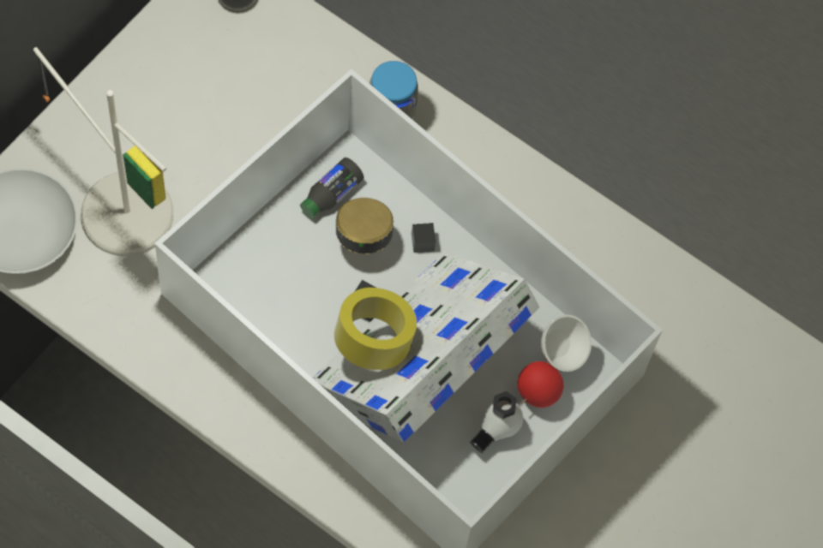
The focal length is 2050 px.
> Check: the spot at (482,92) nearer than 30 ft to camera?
Yes.
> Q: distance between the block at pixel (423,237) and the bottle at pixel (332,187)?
0.5 ft.
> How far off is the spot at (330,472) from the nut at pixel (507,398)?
0.9 ft.
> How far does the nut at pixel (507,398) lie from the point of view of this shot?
9.5 ft.
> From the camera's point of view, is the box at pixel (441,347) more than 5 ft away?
Yes.
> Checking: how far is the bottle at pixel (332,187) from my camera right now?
10.0 ft.
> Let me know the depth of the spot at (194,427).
9.6 ft.
